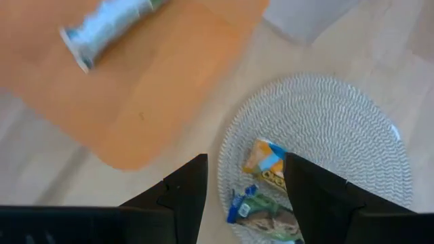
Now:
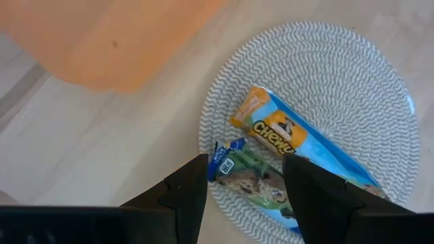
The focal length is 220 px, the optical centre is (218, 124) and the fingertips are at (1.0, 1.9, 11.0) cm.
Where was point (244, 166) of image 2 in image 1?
[259, 208]
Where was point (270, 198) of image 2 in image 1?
[284, 233]
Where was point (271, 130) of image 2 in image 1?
[276, 176]
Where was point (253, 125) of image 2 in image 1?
[261, 172]
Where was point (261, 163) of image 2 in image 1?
[272, 204]
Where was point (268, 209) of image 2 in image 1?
[283, 241]
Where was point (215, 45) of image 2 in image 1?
[222, 105]
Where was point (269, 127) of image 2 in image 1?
[274, 174]
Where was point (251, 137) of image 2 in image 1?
[261, 181]
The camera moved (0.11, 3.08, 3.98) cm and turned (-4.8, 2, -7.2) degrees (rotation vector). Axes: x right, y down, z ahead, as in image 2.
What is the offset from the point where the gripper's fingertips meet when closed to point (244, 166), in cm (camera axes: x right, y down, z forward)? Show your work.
In image 1: (259, 208)
Lens distortion: small
Corrected for the turn = (259, 208) rotated by (4.8, -2, 7.2) degrees = (241, 191)
Parallax in y = 191 − 166 = 25 px
Pixels from centre = 191 − 124 = 67 px
Depth = (focal length × move down − pixels from centre × move ahead) / parallax = (220 × 3.08 − 67 × 3.98) / 25 = (677.6 − 266.66) / 25 = 410.94 / 25 = 16.4 cm
Right of the camera = (x − centre x) × depth / focal length = (244 − 218) × 16.4 / 220 = 1.9 cm
Down from the camera = (y − centre y) × depth / focal length = (166 − 124) × 16.4 / 220 = 3.1 cm
Offset = (right, down, depth) − fingertips = (1.9, 3.1, 16.4) − (1.0, 1.9, 11.0) = (0.9, 1.2, 5.4) cm
Would closing now pinch that exact spot? no
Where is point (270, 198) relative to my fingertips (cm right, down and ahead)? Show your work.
In image 1: (284, 233)
Lens distortion: small
Corrected for the turn = (284, 233) rotated by (4.8, -2, 7.2) degrees = (261, 217)
Parallax in y = 217 − 198 = 19 px
Pixels from centre = 217 − 124 = 93 px
Depth = (focal length × move down − pixels from centre × move ahead) / parallax = (220 × 3.08 − 93 × 3.98) / 19 = (677.6 − 370.14) / 19 = 307.46 / 19 = 16.2 cm
Right of the camera = (x − centre x) × depth / focal length = (270 − 218) × 16.2 / 220 = 3.8 cm
Down from the camera = (y − centre y) × depth / focal length = (198 − 124) × 16.2 / 220 = 5.4 cm
Offset = (right, down, depth) − fingertips = (3.8, 5.4, 16.2) − (1.0, 1.9, 11.0) = (2.8, 3.5, 5.2) cm
Would closing now pinch that exact spot? no
